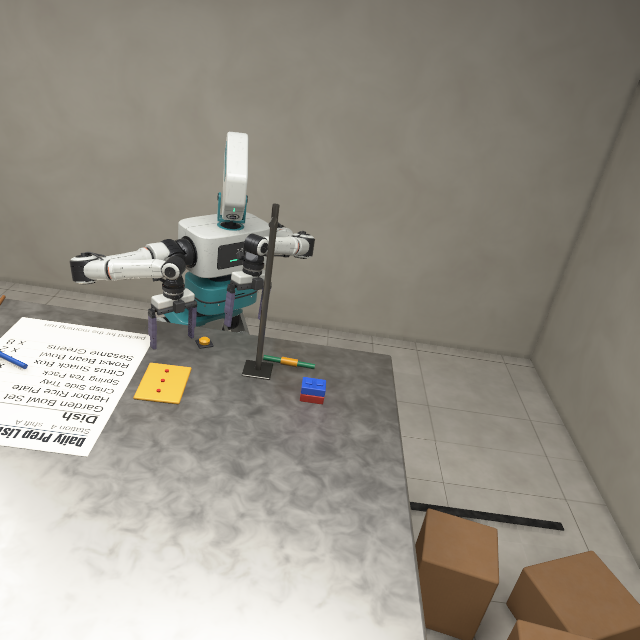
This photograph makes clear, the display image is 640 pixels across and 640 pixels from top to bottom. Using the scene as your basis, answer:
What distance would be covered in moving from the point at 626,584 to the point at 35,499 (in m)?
2.29

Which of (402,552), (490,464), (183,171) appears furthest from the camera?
(183,171)

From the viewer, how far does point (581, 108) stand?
10.074 feet

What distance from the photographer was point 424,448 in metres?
2.89

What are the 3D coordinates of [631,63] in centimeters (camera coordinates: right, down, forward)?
(163.4, -134.5, 295.4)

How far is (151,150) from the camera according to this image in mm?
3280

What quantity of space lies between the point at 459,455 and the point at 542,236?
1.47 meters

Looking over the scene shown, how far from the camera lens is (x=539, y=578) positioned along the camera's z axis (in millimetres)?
2023

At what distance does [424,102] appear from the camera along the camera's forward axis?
3.09 meters

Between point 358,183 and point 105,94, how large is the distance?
59.24 inches

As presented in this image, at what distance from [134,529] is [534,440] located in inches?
96.30

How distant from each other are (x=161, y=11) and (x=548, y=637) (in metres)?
3.22

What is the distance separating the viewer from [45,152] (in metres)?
3.31

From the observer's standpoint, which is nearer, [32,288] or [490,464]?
[490,464]

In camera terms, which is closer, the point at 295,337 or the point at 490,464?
the point at 490,464

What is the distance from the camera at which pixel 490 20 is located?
9.472 feet

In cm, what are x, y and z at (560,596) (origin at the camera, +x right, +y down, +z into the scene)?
(84.1, 96.7, 197.0)

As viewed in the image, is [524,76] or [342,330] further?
[342,330]

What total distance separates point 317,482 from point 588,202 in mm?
2712

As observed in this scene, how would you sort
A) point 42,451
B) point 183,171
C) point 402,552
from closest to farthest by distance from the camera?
1. point 402,552
2. point 42,451
3. point 183,171

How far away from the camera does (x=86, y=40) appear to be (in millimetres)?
3013

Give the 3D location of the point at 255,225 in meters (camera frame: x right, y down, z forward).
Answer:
(-0.247, -0.361, 2.153)

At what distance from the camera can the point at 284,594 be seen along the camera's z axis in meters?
1.13
